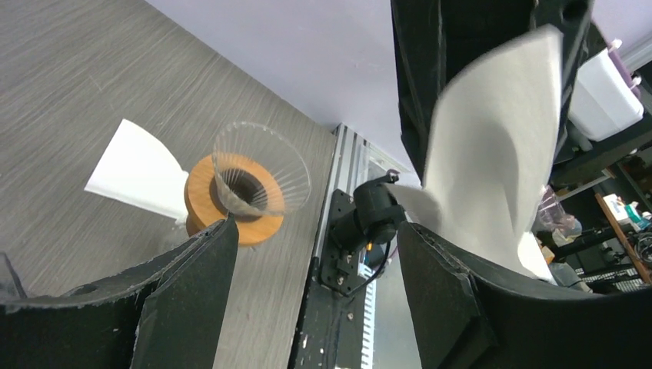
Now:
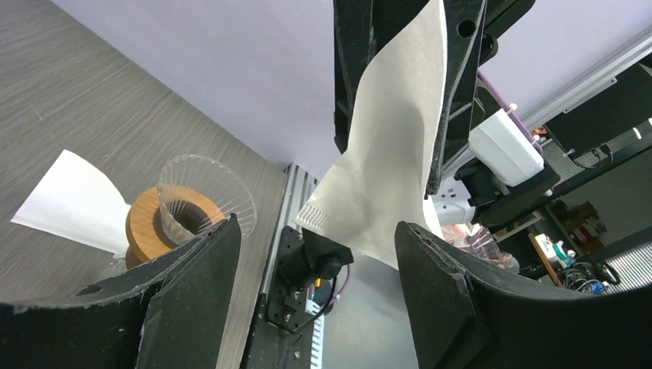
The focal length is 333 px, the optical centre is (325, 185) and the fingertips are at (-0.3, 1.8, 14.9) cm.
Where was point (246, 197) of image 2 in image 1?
[299, 165]
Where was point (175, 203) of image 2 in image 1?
[229, 171]
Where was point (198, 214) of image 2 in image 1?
[252, 182]
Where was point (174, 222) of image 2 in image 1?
[229, 192]
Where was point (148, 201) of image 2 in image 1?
[204, 170]
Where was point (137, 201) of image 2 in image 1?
[193, 171]
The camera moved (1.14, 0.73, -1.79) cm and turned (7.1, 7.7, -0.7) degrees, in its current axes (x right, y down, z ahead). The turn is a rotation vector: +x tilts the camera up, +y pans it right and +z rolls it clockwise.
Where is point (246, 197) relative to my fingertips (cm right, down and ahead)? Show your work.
Match in image 1: (299, 165)
Lens distortion: small
Corrected for the turn = (299, 165) rotated by (-7.1, -7.7, 0.7) degrees = (253, 206)
Disparity in y = 206 − 197 = 9 px, too small to triangulate
Depth ≈ 33.9 cm
Right of the camera = (x − centre x) × depth / focal length = (246 − 325) × 33.9 / 333 = -8.0 cm
Down from the camera = (y − centre y) × depth / focal length = (197 − 185) × 33.9 / 333 = 1.2 cm
From the fingertips = (right, down, depth) − fingertips = (-8.0, 1.2, 33.9) − (-0.3, 1.8, 14.9) = (-7.7, -0.6, 19.0) cm
Between the fingers? no
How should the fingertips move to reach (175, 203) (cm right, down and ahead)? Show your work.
Match in image 1: (229, 171)
Lens distortion: small
Corrected for the turn = (229, 171) rotated by (-7.1, -7.7, 0.7) degrees = (178, 211)
Disparity in y = 211 − 203 = 8 px, too small to triangulate
Depth ≈ 32.6 cm
Right of the camera = (x − centre x) × depth / focal length = (175 − 325) × 32.6 / 333 = -14.7 cm
Down from the camera = (y − centre y) × depth / focal length = (203 − 185) × 32.6 / 333 = 1.8 cm
From the fingertips = (right, down, depth) − fingertips = (-14.7, 1.8, 32.6) − (-0.3, 1.8, 14.9) = (-14.4, 0.0, 17.7) cm
Between the fingers? no
